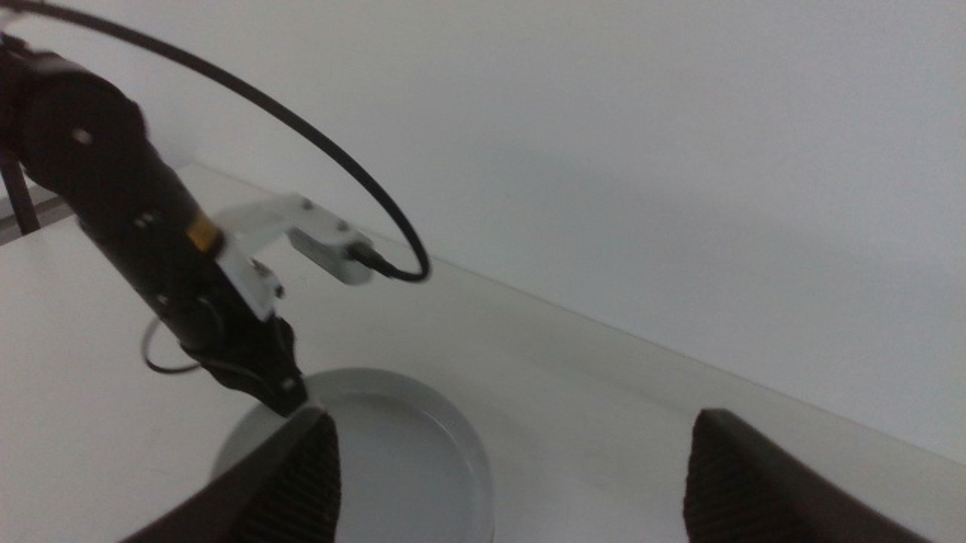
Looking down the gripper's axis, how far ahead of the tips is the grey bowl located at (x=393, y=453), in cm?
35.0 cm
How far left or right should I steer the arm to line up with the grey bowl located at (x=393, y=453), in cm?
left by 7.8 cm
